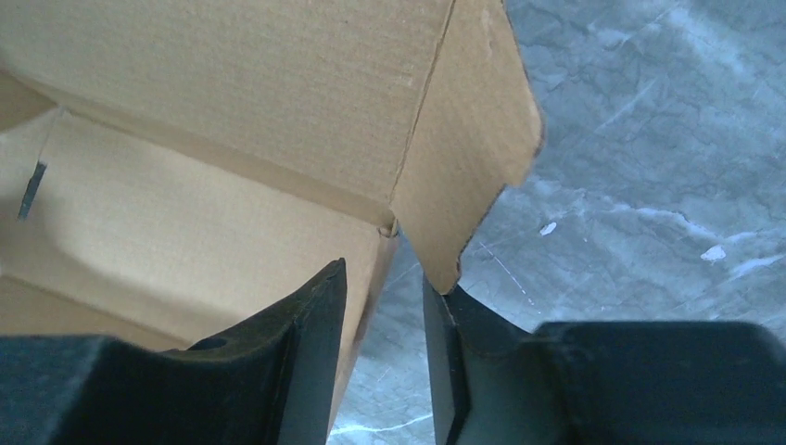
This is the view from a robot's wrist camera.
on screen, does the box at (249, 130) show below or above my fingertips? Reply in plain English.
The box at (249, 130) appears above the fingertips in the picture.
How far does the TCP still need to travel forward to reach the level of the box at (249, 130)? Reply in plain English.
The box: 2.7 cm.
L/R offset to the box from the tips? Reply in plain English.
4.5 cm left, roughly.
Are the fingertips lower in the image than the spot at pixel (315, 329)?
No.
